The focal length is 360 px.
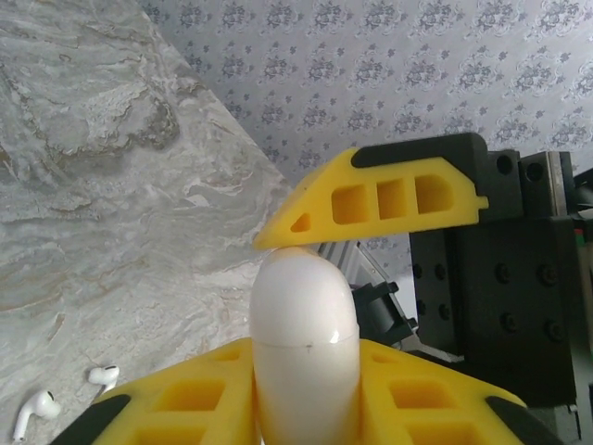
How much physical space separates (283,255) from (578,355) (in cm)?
8.9

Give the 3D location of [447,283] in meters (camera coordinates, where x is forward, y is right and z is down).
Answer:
(0.143, 0.058, 0.024)

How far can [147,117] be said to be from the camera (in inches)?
19.68

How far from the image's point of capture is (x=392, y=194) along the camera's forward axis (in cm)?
10.5

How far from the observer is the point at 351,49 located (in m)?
0.63

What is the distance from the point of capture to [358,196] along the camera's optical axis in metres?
0.10

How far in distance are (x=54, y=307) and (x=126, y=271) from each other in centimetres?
7.4

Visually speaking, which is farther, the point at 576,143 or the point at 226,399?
the point at 576,143

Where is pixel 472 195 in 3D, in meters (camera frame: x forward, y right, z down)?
(0.102, 0.048, -0.008)

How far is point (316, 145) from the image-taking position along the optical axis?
72.7 centimetres

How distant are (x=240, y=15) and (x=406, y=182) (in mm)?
672

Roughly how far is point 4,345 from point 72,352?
47 millimetres

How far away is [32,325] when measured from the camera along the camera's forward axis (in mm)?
285

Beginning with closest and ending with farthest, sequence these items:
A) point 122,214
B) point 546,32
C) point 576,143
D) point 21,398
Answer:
point 21,398 → point 122,214 → point 546,32 → point 576,143

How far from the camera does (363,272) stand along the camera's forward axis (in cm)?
75.0

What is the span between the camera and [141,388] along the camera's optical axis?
0.06 m

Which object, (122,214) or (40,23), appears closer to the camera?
(122,214)

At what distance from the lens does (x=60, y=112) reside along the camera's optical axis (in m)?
0.40

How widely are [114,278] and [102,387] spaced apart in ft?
0.33

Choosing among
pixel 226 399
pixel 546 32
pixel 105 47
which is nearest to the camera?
pixel 226 399

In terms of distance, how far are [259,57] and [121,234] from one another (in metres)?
0.45

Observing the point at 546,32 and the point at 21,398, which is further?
the point at 546,32

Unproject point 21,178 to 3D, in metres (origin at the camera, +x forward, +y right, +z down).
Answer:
(0.334, -0.259, -0.041)
